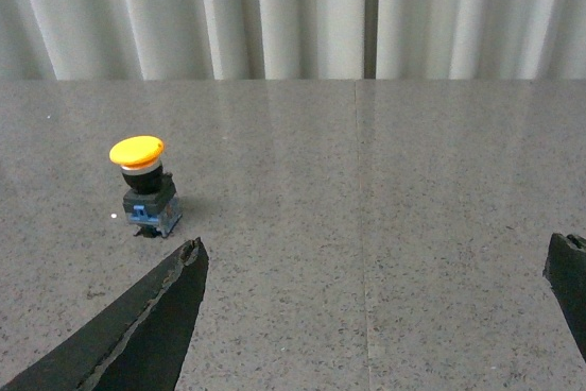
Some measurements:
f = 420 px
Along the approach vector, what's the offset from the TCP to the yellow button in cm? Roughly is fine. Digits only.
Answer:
20
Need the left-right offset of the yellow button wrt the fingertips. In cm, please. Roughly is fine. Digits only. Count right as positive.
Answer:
-15
